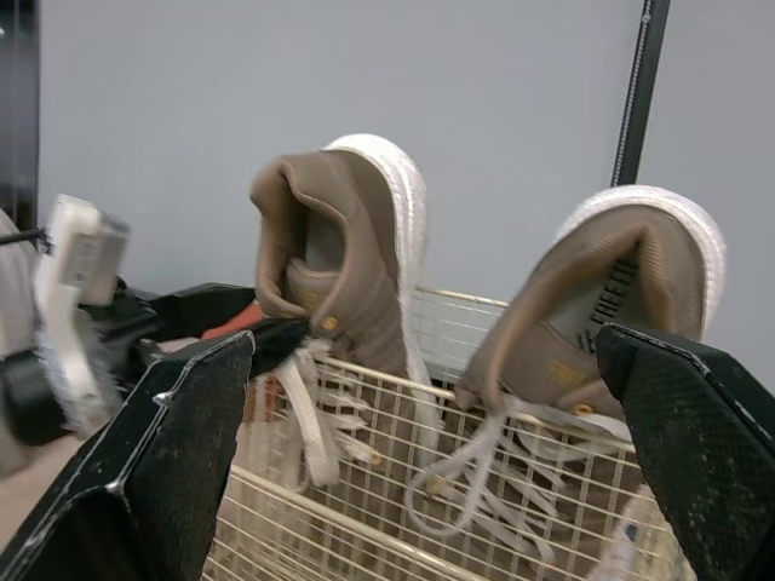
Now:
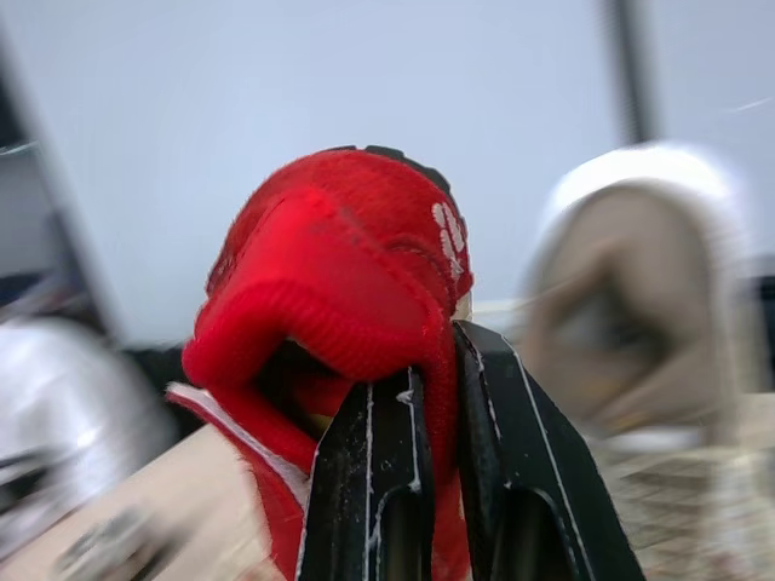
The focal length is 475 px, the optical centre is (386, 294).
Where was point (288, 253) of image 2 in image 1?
moved
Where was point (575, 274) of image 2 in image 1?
[571, 260]
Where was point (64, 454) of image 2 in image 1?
out of view
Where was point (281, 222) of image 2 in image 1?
moved
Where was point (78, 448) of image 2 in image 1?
out of view
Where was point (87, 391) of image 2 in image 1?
out of view
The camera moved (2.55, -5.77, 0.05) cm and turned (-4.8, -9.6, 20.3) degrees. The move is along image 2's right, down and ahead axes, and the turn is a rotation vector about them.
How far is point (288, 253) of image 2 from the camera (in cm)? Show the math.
Match in image 1: it moved, so can't triangulate
Depth by eye ≈ 7.0 cm
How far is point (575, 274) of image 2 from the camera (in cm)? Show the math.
Match in image 1: (571, 260)
Lens distortion: small
Without the rotation = (571, 260) rotated by (4.8, 9.6, -20.3) degrees = (638, 132)
Parallax in y = 132 - 274 = -142 px
Pixels from centre = 132 - 294 = -162 px
Depth = (focal length * move down - pixels from centre * move ahead) / parallax = (475 * (-5.77) - (-162) * 0.05) / (-142) = (-2740.75 - (-8.1)) / (-142) = -2732.65 / (-142) = 19.2 cm
